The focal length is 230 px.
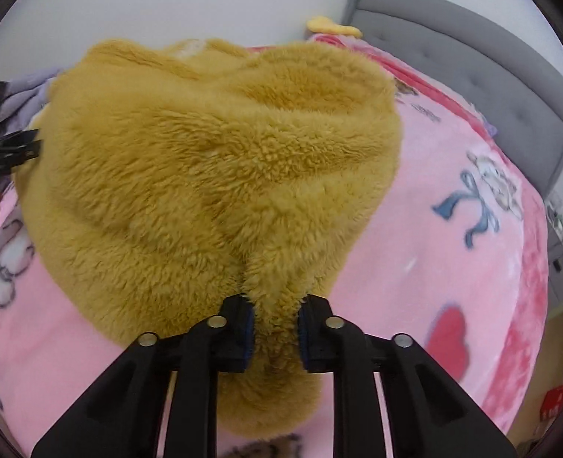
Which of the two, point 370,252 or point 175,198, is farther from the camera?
point 370,252

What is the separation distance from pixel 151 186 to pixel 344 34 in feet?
4.483

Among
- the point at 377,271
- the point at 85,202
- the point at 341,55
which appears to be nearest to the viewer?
the point at 85,202

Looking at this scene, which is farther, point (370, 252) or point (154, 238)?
point (370, 252)

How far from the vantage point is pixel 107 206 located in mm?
90

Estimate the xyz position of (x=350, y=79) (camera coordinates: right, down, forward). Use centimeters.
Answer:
(4.3, -9.1, 11.4)

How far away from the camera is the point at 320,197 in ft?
0.320

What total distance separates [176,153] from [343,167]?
0.081 metres

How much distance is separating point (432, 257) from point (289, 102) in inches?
8.23

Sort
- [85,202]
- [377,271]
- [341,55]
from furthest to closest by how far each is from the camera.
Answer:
1. [377,271]
2. [341,55]
3. [85,202]

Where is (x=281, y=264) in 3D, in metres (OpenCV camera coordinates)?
(0.000, 0.014, 0.091)

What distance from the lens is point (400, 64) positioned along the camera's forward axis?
710 millimetres

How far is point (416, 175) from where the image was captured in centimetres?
29.0

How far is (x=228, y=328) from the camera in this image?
7.3 centimetres

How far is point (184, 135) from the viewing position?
3.83 inches

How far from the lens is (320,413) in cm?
11.9

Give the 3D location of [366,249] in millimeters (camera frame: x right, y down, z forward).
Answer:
(81, 19, 208)

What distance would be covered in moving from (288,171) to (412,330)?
0.168 metres

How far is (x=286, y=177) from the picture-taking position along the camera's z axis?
10.1cm

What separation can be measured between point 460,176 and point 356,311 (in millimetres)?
334

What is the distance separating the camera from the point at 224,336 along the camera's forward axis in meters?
0.072

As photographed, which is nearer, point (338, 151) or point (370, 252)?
point (338, 151)

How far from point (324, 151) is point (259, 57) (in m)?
0.103
